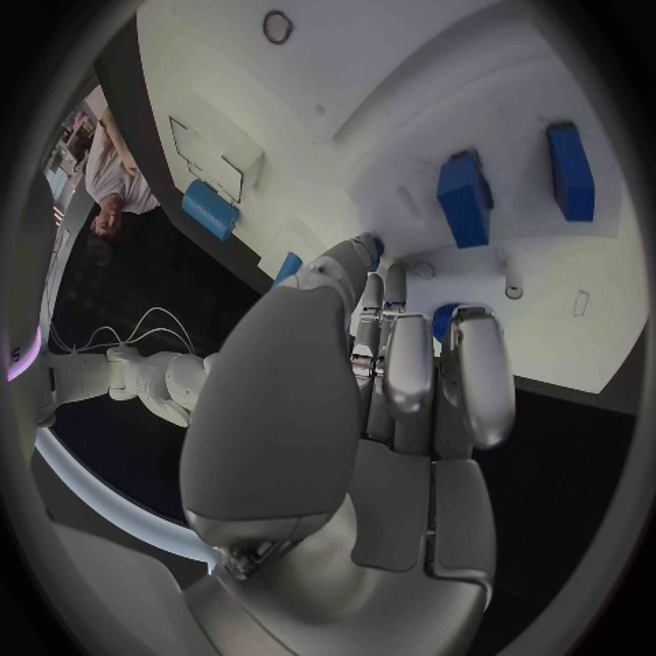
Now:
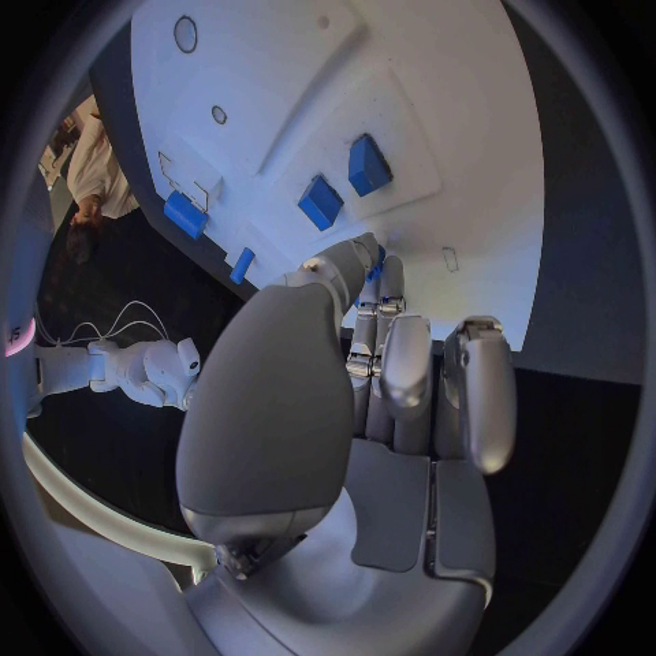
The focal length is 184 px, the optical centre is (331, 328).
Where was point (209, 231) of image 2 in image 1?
[240, 231]
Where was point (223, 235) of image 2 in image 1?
[258, 237]
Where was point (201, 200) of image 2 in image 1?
[232, 186]
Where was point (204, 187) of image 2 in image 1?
[237, 165]
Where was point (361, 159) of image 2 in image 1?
moved
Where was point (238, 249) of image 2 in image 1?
[280, 254]
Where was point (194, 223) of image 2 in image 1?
[221, 220]
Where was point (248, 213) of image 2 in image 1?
[298, 207]
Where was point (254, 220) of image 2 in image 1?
[307, 217]
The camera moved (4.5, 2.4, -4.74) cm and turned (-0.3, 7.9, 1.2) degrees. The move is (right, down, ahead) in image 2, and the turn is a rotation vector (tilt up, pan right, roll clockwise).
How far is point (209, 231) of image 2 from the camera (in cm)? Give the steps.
In image 1: (240, 231)
Lens distortion: too large to triangulate
Estimated depth ≈ 24.5 cm
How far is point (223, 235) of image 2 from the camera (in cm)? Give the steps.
In image 1: (258, 237)
Lens distortion: too large to triangulate
Estimated depth ≈ 23.7 cm
